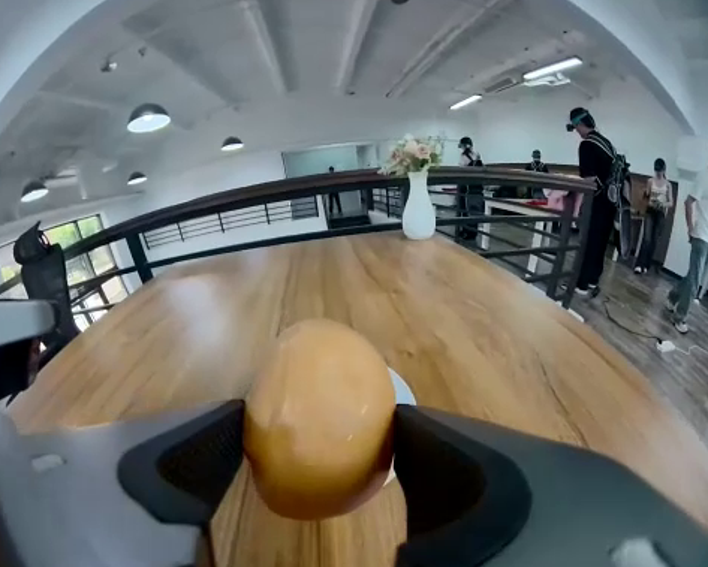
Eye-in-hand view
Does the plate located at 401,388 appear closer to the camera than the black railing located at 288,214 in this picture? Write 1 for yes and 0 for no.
1

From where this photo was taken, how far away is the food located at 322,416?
7.1 cm

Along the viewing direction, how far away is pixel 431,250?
60.8 cm

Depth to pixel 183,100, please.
341.4 cm

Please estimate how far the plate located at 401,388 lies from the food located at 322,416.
16.3 cm

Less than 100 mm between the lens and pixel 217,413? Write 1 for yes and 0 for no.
1

